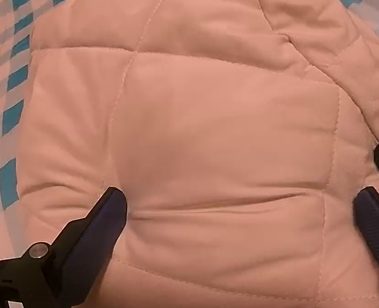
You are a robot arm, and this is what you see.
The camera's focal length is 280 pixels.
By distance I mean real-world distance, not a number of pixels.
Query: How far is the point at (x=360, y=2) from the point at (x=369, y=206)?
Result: 32.9 cm
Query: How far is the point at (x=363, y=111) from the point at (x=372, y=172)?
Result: 2.7 cm
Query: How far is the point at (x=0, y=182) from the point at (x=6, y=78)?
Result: 27.7 cm
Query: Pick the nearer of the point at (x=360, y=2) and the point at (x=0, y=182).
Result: The point at (x=0, y=182)
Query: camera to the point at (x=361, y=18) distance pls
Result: 26.3 cm
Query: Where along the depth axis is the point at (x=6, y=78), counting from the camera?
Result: 41.8 cm
